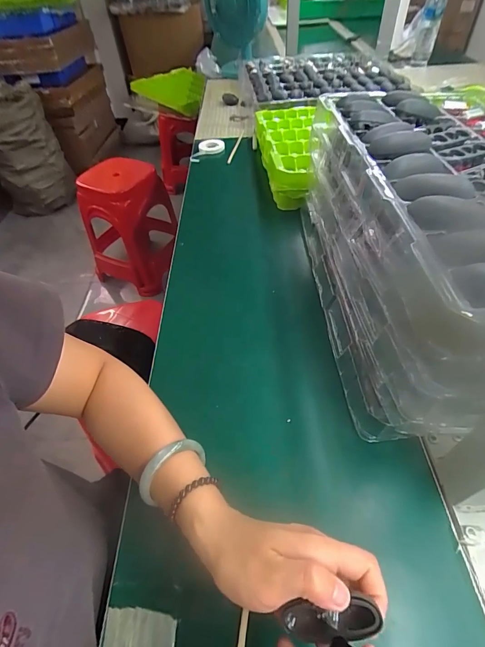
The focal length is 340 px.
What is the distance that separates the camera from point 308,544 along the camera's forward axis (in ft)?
0.74

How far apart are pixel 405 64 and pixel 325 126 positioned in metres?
1.00

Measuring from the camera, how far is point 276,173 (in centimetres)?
63.7

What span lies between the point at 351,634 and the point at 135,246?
1567 millimetres

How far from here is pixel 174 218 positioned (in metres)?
1.74

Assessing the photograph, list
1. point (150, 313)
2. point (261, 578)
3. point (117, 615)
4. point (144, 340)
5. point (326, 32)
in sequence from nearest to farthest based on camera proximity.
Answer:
point (261, 578), point (117, 615), point (144, 340), point (150, 313), point (326, 32)

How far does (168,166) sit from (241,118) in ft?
4.31

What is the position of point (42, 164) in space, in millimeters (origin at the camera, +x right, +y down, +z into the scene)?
(-1180, -936, 2021)

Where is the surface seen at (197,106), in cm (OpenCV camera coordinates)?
(-24.0, -115.0, 181.7)

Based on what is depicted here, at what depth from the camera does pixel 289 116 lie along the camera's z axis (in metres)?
0.84

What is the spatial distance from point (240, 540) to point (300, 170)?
587 mm

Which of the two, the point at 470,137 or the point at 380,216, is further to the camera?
the point at 470,137

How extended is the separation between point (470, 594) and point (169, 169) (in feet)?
7.80

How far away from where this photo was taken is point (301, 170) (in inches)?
24.38

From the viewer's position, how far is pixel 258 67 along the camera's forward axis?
115.8cm

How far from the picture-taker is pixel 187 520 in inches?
10.19

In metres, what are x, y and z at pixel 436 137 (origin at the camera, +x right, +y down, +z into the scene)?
(0.225, -0.216, 0.398)

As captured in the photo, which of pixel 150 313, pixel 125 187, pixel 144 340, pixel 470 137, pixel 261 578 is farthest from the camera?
pixel 125 187

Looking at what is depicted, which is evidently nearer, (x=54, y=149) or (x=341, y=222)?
(x=341, y=222)

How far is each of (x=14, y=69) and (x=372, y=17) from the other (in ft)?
6.99

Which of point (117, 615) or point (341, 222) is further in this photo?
point (341, 222)

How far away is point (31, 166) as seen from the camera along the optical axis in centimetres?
200.3

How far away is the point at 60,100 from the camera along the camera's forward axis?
7.151 feet
